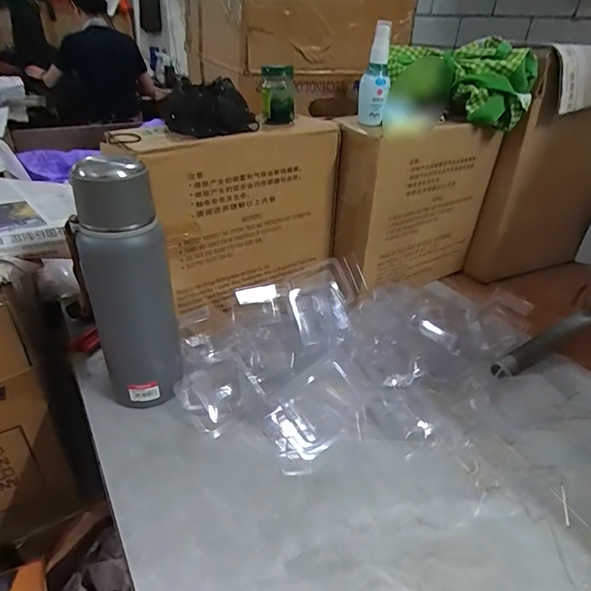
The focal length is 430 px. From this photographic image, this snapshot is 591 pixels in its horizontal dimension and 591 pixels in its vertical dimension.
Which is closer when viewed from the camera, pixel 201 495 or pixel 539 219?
pixel 201 495

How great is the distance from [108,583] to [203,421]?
357 mm

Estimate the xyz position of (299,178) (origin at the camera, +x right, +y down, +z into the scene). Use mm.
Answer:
(6, -158, 578)

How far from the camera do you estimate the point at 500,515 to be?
411 mm

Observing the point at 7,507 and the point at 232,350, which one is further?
the point at 7,507

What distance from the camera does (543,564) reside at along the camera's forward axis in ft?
1.220

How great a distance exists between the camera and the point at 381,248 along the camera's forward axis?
64.9 centimetres

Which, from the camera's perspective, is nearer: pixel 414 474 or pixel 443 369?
pixel 414 474

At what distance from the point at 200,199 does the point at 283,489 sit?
332 mm

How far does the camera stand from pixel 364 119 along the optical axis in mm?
594

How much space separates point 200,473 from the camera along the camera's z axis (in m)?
0.434

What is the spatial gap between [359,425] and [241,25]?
0.627 m

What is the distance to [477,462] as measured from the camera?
45.7 centimetres

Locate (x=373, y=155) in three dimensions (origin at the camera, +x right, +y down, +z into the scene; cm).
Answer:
(10.2, -18.2, 55.8)

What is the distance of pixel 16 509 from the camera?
0.657 m

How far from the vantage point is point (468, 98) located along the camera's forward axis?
0.631 meters

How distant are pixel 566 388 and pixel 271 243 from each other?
433 millimetres

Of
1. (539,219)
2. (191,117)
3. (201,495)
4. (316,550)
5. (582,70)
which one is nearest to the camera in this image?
(316,550)

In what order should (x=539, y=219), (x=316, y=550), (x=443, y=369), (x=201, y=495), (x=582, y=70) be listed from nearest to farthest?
(x=316, y=550) → (x=201, y=495) → (x=443, y=369) → (x=582, y=70) → (x=539, y=219)

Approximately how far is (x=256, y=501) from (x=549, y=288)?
0.688m

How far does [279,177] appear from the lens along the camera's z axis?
0.559 m

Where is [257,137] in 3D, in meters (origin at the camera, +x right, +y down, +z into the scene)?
(-0.046, -0.191, 0.519)

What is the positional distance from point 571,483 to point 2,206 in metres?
0.736
